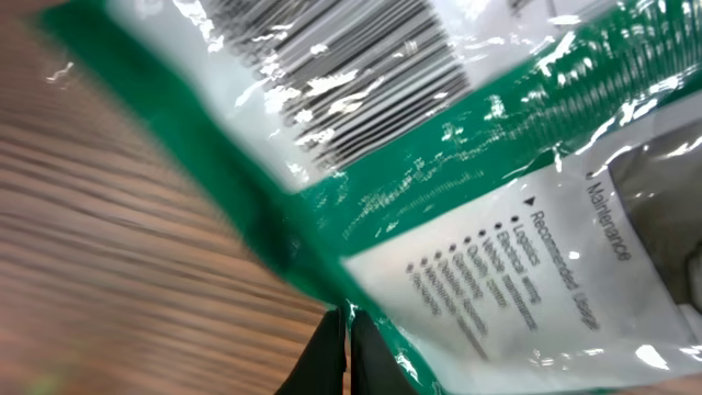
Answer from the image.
Query: Scanning the photo from top to bottom, which of the packet at [464, 198] or the barcode at [359, 71] would you reach first? Format: JSON
Result: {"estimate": "the barcode"}
Query: Where should a robot be, left or right of the packet at [464, 198], to push it away from the side edge of the picture it's nearest? Format: JSON
Result: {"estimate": "right"}
